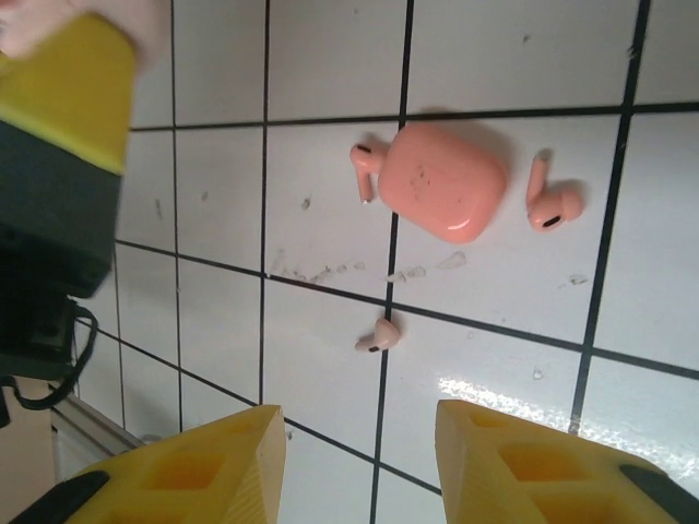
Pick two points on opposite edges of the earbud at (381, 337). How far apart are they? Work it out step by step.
Real size ≈ 2.0 cm
Edges: (369, 352), (393, 325)
Size in pixels = √((393 − 369)² + (352 − 325)²) = 36 px
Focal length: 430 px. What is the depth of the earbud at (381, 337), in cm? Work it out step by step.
Distance from the camera = focal length × real size ÷ size in pixels = 430 × 2.0 ÷ 36 = 23.9 cm
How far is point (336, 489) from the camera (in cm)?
28.3
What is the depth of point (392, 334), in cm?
23.6
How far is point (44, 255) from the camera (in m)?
0.128
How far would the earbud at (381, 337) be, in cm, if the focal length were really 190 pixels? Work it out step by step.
Distance from the camera = focal length × real size ÷ size in pixels = 190 × 2.0 ÷ 36 = 10.6 cm
